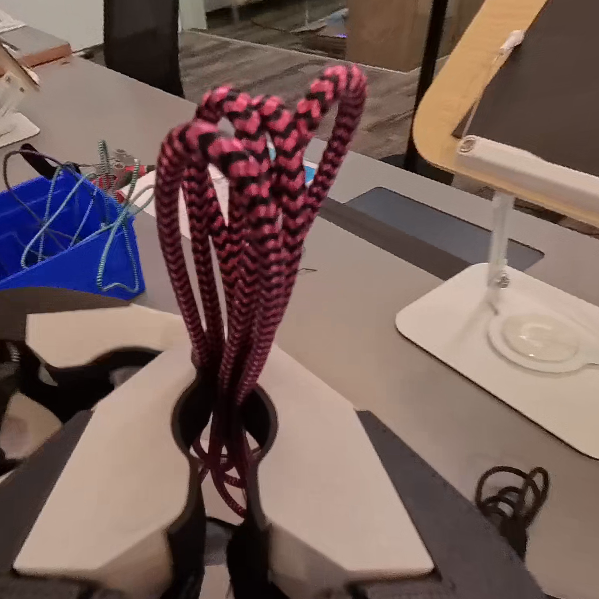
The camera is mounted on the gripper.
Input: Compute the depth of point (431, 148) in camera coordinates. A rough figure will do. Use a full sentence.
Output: The camera is separated from point (431, 148) by 0.42 m.
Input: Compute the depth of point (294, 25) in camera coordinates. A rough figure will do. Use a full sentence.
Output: The camera is separated from point (294, 25) by 4.64 m.
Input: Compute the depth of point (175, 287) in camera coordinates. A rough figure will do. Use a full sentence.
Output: The camera is separated from point (175, 287) by 0.09 m.
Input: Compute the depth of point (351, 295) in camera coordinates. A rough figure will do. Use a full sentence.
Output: The camera is separated from point (351, 295) by 0.52 m.
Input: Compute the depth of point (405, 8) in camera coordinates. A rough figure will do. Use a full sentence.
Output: The camera is separated from point (405, 8) by 3.17 m.
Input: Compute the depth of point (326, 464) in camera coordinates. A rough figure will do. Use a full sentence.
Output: The camera is separated from point (326, 464) by 0.08 m.
